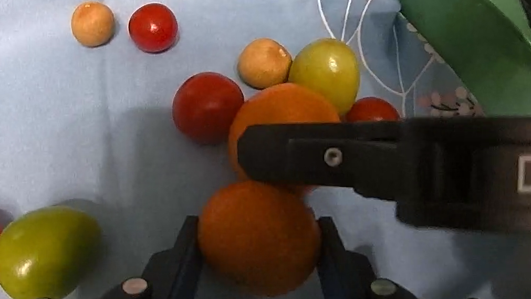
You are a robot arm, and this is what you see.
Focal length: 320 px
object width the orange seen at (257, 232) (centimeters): 4.1
